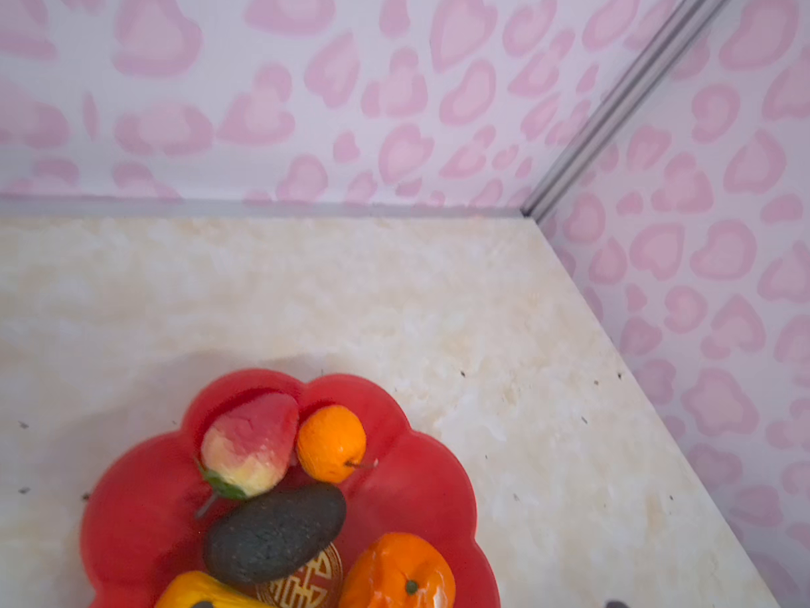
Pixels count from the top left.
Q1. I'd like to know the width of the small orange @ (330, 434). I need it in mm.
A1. about 50 mm

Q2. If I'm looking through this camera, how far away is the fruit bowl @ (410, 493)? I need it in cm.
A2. about 34.7 cm

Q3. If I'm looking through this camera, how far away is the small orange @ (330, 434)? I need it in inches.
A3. about 12.2 in

